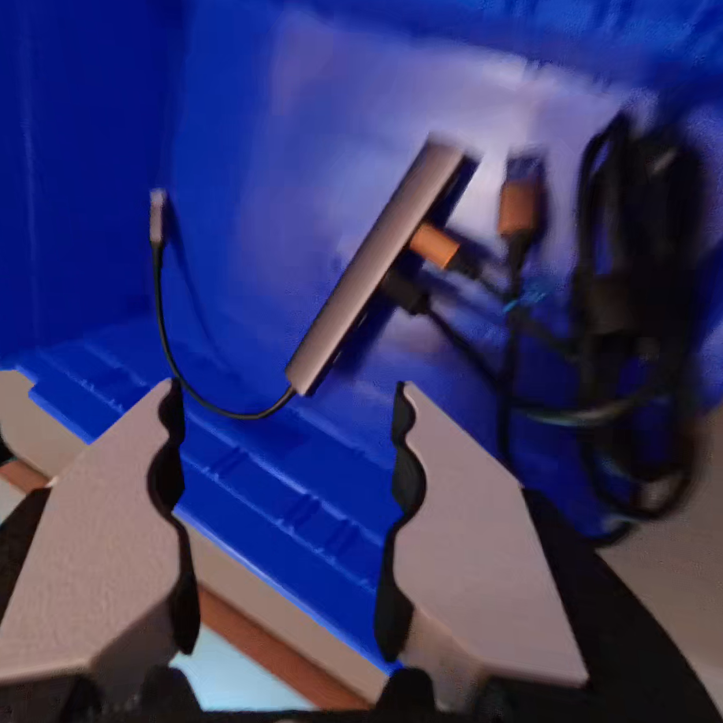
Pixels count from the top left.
Input: Can you tell how far the spot at pixel x=627, y=237 is from the camera? Answer in centimetres.
Output: Approx. 16.5 cm
Input: How far is the spot at pixel x=164, y=520 away from the spot at pixel x=628, y=138? Answer in centimetres.
Output: Approx. 17.9 cm
Input: depth check: the spot at pixel x=628, y=138 vs the spot at pixel x=164, y=520, which is farther
Output: The spot at pixel x=628, y=138
Input: Give an estimate of the distance between the spot at pixel x=201, y=224 and the spot at pixel x=326, y=382. Answer in centimetres.
Output: Approx. 11.8 cm
Input: How far would I have to move to get from the spot at pixel x=140, y=339 to the spot at pixel x=685, y=342 in a straight line? Answer in centimetres.
Output: Approx. 27.6 cm
Input: Is the spot at pixel x=140, y=339 less than 40 cm away from where the picture was taken?
Output: Yes
Input: is the spot at pixel x=201, y=224 nearer to camera compared to the spot at pixel x=685, y=342
Output: No
